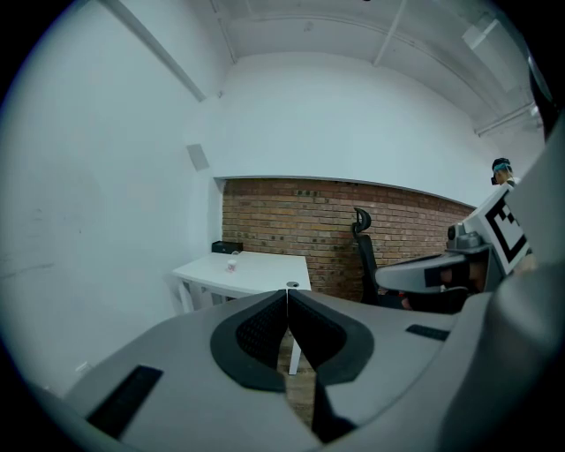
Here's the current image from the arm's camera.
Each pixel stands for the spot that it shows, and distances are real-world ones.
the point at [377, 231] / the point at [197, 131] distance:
71.9 in.
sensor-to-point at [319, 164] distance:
37.4 in.
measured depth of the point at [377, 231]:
42.5 in.
